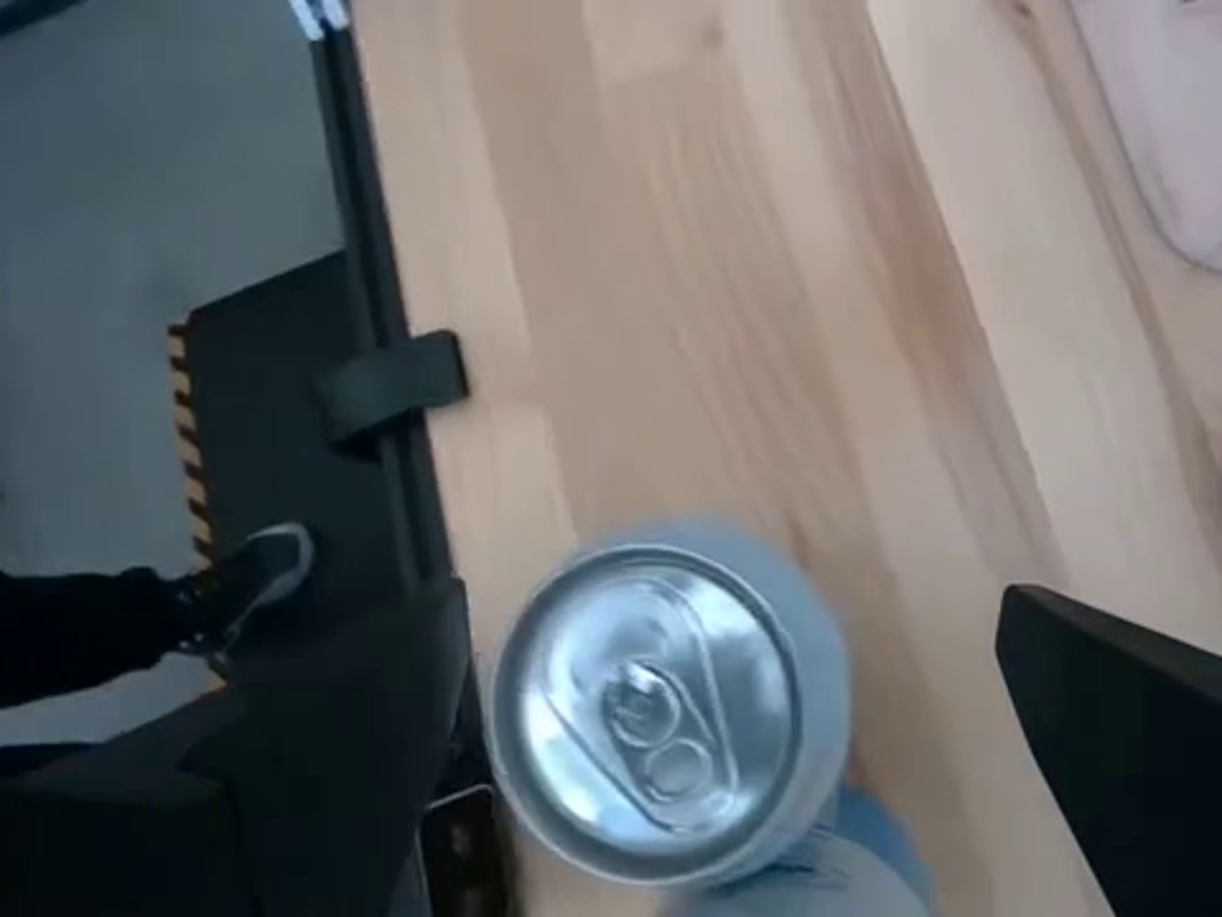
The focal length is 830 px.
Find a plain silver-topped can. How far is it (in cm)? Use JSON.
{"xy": [668, 727], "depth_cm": 13.5}
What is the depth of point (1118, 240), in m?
0.244
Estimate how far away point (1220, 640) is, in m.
0.222
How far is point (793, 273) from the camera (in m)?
0.267
